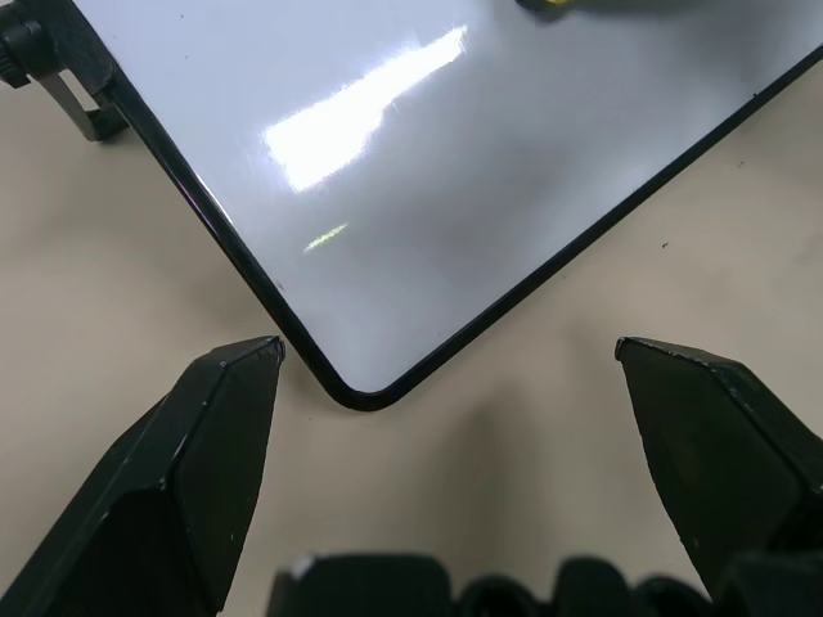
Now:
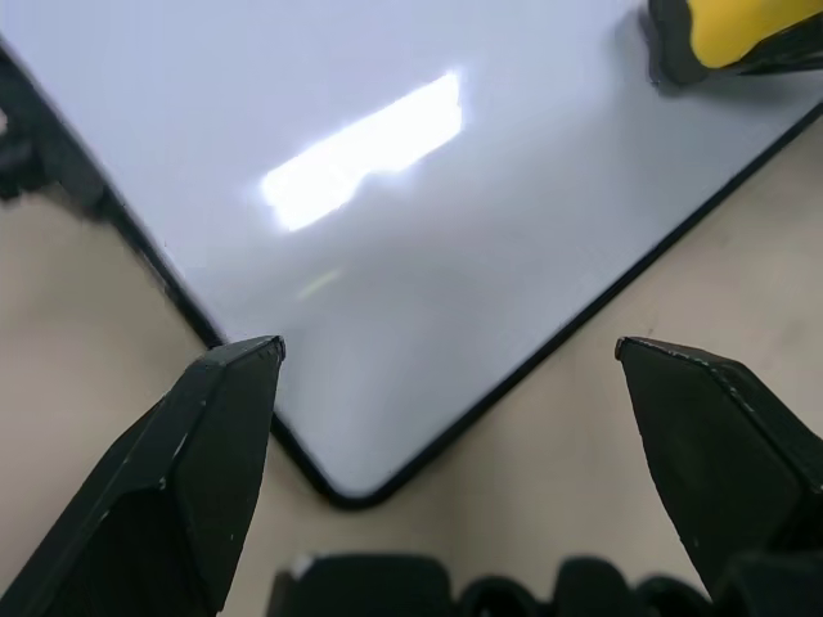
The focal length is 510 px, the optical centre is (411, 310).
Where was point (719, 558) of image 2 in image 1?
on the gripper
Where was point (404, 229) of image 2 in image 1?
[413, 141]
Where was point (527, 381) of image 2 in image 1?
[535, 296]
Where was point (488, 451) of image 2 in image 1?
[495, 362]
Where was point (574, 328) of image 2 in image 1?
[583, 245]
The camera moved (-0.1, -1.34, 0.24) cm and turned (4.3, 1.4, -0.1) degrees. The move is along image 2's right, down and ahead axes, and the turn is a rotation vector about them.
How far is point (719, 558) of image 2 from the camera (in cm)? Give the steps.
Match in image 1: it moves with the camera, so can't triangulate
Depth ~ 7.1 cm
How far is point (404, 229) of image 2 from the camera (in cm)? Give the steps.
Match in image 1: (413, 141)
Lens distortion: small
Without the rotation = (413, 141) rotated by (-4.3, -1.4, 0.1) degrees = (401, 182)
Disparity in y = 182 - 229 = -47 px
Pixels from centre = 182 - 310 = -128 px
Depth = (focal length * move down - pixels from centre * move ahead) / disparity = (510 * (-1.34) - (-128) * 0.24) / (-47) = (-683.4 - (-30.72)) / (-47) = -652.68 / (-47) = 13.9 cm
